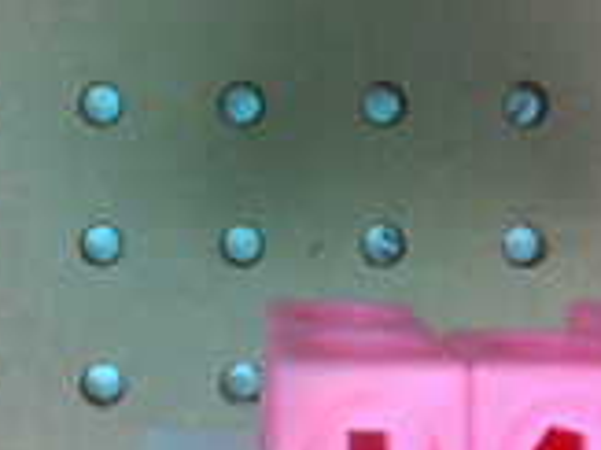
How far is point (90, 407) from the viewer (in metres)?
0.205

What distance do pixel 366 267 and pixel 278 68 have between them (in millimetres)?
39

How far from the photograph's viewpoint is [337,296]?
20.5 centimetres

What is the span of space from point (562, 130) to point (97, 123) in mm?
83

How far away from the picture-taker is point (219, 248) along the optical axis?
0.667 feet

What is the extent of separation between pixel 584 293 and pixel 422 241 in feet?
0.100

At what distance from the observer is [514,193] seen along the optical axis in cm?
20.5

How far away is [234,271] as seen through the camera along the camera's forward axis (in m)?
0.204

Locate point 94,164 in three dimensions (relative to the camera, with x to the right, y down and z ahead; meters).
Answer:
(-0.037, -0.011, 0.200)

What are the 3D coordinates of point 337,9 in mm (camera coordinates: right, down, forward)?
(7, -38, 200)

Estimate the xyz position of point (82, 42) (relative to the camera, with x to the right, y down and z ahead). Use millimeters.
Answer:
(-39, -32, 198)

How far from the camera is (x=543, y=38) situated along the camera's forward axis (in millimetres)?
203

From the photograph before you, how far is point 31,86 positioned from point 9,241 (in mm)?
28

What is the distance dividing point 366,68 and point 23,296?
74 millimetres

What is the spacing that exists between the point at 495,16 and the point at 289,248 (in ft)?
0.181

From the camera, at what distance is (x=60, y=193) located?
0.201 meters

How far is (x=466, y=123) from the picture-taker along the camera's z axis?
203 millimetres

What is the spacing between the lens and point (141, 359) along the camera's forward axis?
0.204 meters
